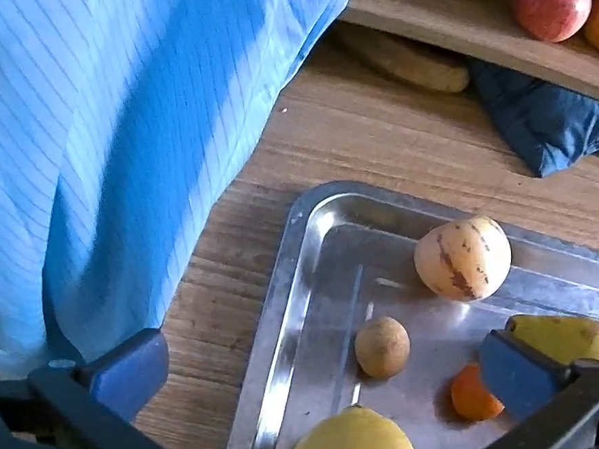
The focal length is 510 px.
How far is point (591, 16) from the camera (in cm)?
29.4
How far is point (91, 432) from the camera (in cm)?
6.9
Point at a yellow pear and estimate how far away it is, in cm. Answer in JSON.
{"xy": [564, 338], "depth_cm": 20.7}
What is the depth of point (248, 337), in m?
0.223
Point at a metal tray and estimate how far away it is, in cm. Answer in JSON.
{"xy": [313, 277], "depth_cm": 24.5}
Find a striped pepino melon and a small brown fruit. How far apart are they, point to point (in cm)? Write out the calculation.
Striped pepino melon: pixel (462, 260), depth: about 22.1 cm
Small brown fruit: pixel (380, 348), depth: about 21.3 cm
Offset across the image: about 5.3 cm
Depth offset = 22.1 - 21.3 = 0.8 cm
Straight-line distance = sqrt(offset across the image^2 + depth offset^2) = sqrt(5.3^2 + 0.8^2) = 5.4 cm
